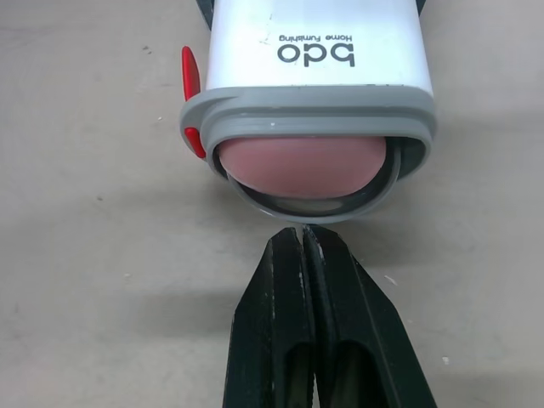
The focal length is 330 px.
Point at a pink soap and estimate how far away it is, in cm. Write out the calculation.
Position in the image: (293, 167)
Edge pixels: (225, 169), (381, 167)
Apparent size = √((381 − 225)² + (169 − 167)²) = 156 px
Real size ≈ 3.9 cm
Depth = focal length × real size / apparent size = 330 × 3.9 / 156 = 8.2 cm
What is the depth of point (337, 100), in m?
0.08
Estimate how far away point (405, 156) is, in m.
0.09
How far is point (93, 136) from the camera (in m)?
0.12
